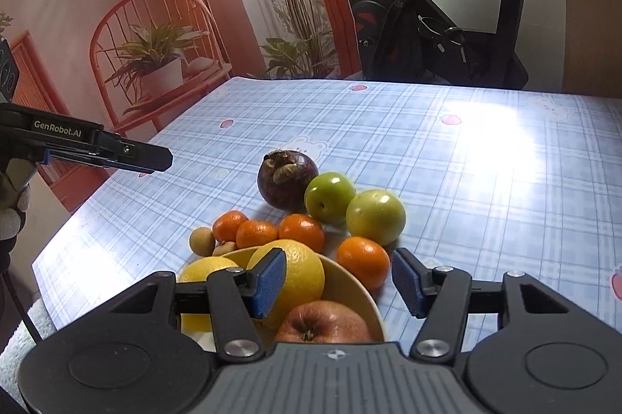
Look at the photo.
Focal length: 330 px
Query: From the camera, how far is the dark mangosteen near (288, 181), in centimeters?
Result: Close to 27.3 cm.
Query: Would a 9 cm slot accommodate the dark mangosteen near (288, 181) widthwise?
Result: yes
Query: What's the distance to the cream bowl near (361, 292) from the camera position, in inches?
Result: It's about 7.7 in away.
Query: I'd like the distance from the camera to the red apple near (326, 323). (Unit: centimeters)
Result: The depth is 15.4 cm.
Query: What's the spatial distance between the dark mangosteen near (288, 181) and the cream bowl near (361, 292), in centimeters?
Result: My estimate is 11.7 cm.
